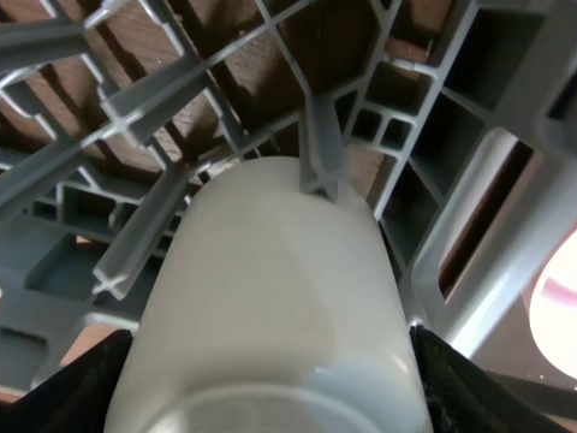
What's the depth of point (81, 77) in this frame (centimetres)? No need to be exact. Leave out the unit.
18
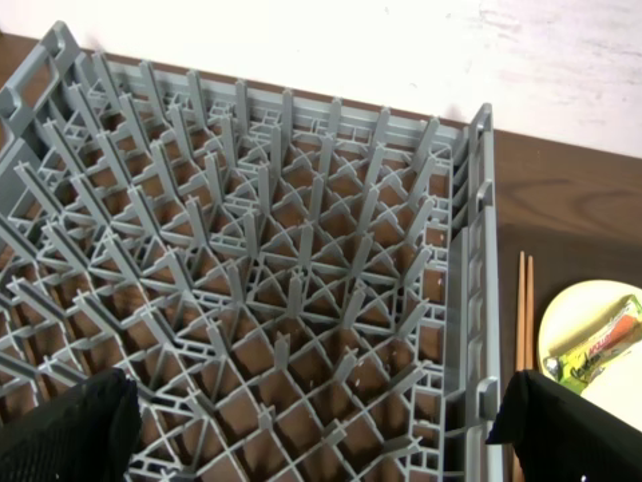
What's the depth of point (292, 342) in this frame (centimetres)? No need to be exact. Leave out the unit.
41
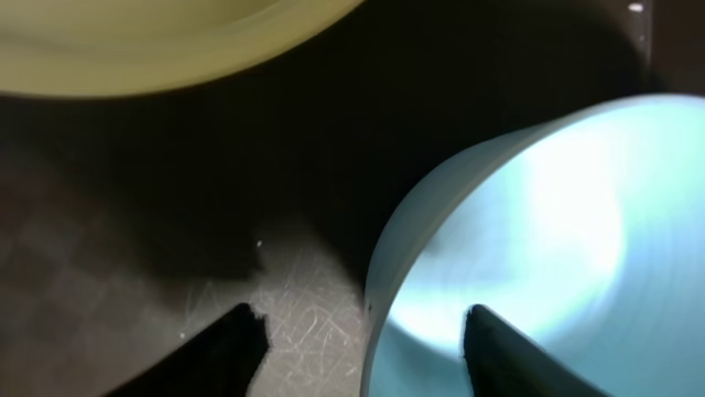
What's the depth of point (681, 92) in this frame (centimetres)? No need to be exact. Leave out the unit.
12
